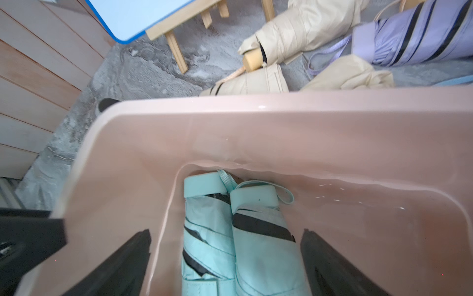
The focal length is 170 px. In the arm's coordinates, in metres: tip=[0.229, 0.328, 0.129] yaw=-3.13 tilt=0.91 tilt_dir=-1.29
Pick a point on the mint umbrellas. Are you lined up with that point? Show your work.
Mint umbrellas: pixel (261, 243)
Spot straight below the gripper: (252, 233)
Error right in the image: about 0.008 m
Error up in the image: about -0.008 m
Image right, in the arm's axes = (cos(yaw), sin(yaw)) = (cos(-3.13), sin(-3.13)) = (-1.000, -0.012)
Image up, in the arm's axes = (-sin(yaw), cos(yaw)) = (0.012, -1.000)
Move = error right * image right + error up * image up = 0.008 * (-1.000, -0.012) + (-0.008) * (0.012, -1.000) = (-0.008, 0.008) m
Target = tip + move = (0.229, 0.328) + (-0.008, 0.008) = (0.221, 0.336) m
Distance to move = sqrt((-0.008)^2 + 0.008^2) = 0.011 m
Lined up (within 0.02 m)? 0.011 < 0.02, so yes
